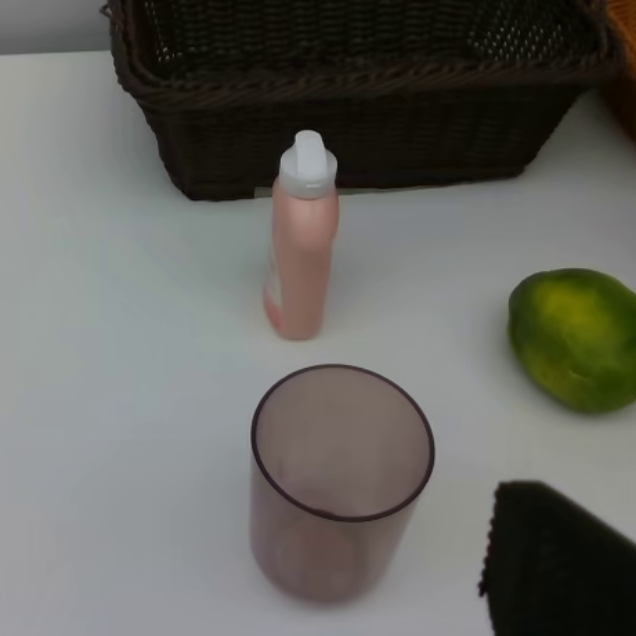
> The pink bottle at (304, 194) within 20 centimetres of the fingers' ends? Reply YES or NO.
NO
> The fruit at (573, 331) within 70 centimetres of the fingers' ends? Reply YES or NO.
YES
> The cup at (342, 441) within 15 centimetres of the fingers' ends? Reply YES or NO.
NO
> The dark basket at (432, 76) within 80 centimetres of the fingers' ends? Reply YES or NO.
YES
